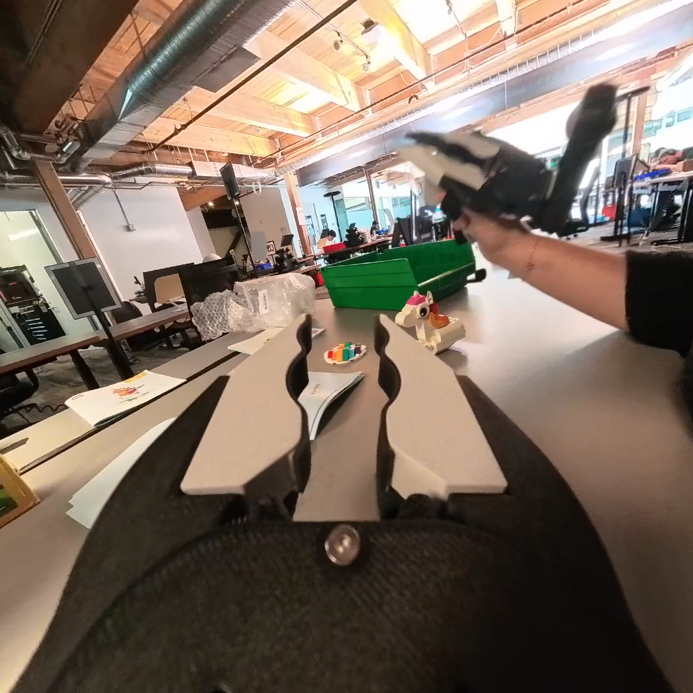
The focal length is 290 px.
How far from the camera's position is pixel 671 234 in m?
3.585

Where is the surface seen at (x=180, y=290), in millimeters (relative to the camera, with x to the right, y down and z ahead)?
(-1465, -498, 2562)

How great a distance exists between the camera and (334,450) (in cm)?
24.3

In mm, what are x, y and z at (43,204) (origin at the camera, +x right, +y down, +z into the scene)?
(-4728, -2213, 4531)

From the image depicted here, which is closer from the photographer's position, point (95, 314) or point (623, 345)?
point (623, 345)

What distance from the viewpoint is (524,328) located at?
38.2 centimetres

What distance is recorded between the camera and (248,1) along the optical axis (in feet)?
6.831

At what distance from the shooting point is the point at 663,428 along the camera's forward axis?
0.628ft

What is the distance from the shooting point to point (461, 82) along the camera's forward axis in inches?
181.82

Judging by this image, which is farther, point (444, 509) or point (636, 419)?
point (636, 419)

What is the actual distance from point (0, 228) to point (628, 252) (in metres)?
7.129

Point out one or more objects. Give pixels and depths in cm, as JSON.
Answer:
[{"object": "white lego unicorn", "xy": [427, 328], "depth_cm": 35.1}, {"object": "green bin", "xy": [375, 284], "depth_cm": 59.5}, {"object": "yellow box", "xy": [11, 491], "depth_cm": 24.7}, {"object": "grey table", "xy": [524, 375], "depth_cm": 28.2}]

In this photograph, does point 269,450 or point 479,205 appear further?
point 479,205

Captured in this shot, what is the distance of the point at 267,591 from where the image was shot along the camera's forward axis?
1.76 inches

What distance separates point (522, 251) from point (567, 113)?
6.681m

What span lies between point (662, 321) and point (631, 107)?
657.4 cm

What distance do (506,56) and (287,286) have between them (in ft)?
19.790

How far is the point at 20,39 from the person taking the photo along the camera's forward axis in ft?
8.889
